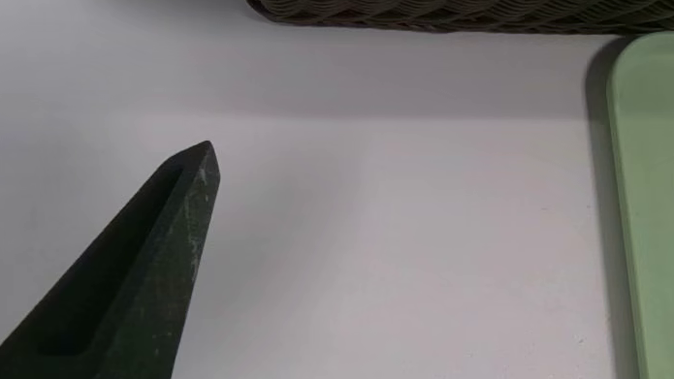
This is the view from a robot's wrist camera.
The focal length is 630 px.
Q: Camera-to-point (x=129, y=159) range?
[a] 13.3 centimetres
[b] 9.0 centimetres
[c] 19.7 centimetres
[d] 29.1 centimetres
A: d
Q: Report the depth value at point (x=411, y=162).
[a] 47.6 centimetres
[b] 29.1 centimetres
A: b
Q: Camera-to-point (x=253, y=135) range?
[a] 42.3 centimetres
[b] 29.5 centimetres
A: b
Q: How far is point (x=411, y=162) away from point (x=133, y=282)?
[a] 21.4 centimetres
[b] 30.9 centimetres
A: a
Q: Length of the straight line joining point (x=129, y=159) and point (x=253, y=135)?
[a] 3.4 centimetres
[b] 5.6 centimetres
A: b
Q: Can you tell me which is farther away, point (x=455, y=29) or point (x=133, y=282)?
[a] point (x=133, y=282)
[b] point (x=455, y=29)
A: b
Q: Is point (x=329, y=343) at less than 20 centimetres from the camera?
[a] No
[b] Yes
A: a
